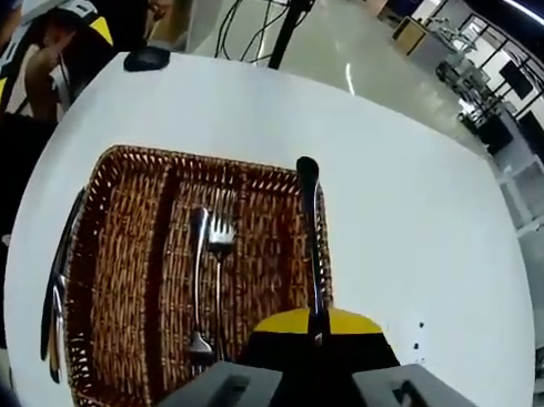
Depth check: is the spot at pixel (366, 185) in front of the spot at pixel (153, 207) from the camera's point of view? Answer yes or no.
no
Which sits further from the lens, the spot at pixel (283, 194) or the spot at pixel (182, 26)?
spot at pixel (182, 26)
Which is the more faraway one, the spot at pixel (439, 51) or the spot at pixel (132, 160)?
spot at pixel (439, 51)
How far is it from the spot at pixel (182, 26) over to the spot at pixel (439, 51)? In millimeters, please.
4435
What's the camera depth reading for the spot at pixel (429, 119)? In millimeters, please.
2312
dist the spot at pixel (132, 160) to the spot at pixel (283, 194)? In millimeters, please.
188
